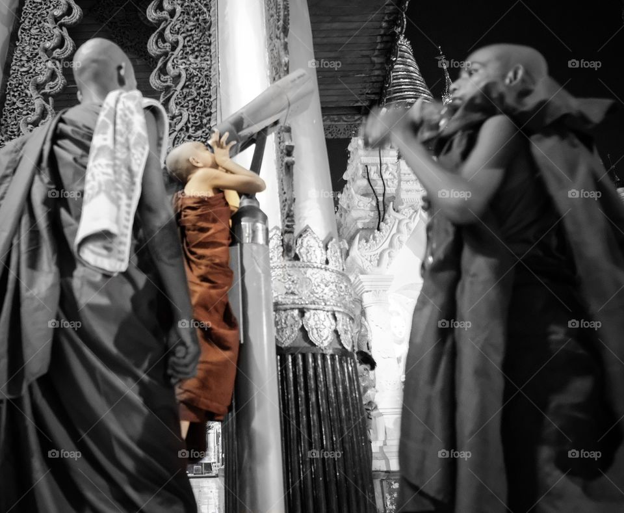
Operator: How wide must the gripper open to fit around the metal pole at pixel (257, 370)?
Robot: It's about 0.14m across.
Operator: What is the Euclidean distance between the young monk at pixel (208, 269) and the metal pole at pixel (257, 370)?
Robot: The distance is about 0.44m.
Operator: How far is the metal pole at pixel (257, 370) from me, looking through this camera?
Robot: Estimated at 3.47m.
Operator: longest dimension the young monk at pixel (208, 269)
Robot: That's around 1.14m.
